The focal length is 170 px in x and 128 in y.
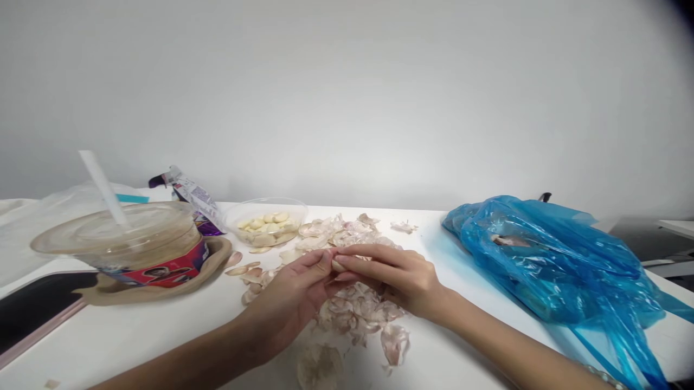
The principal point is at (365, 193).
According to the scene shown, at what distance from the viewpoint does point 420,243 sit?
0.365 meters

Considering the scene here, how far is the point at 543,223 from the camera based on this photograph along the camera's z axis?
306 mm

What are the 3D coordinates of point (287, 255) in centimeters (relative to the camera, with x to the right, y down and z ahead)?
(-13.0, 13.7, 28.7)

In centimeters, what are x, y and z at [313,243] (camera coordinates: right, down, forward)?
(-9.1, 11.6, 30.0)

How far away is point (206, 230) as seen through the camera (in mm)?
310

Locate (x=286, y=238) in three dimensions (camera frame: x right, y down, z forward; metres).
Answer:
(-0.142, 0.105, 0.307)

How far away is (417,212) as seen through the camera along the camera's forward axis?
1.631 feet

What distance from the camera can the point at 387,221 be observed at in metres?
0.427

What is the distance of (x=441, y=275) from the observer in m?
0.295

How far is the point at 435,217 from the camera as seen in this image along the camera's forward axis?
18.97 inches

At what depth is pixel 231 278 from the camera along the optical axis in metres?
0.238

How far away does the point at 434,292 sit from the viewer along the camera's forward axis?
14.8cm
